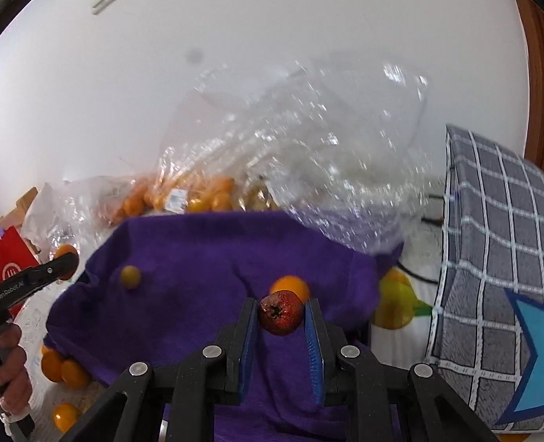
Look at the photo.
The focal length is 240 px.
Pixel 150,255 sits 291 millimeters from the camera.
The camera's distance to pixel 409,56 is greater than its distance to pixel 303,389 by 133 millimeters.
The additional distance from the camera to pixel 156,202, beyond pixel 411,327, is 238 millimeters.
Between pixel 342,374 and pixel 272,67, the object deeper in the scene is pixel 272,67.
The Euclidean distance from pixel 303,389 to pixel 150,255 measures 252 millimeters.
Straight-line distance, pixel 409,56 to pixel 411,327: 370 millimeters.
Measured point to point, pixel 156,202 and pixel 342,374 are 407 millimeters apart.
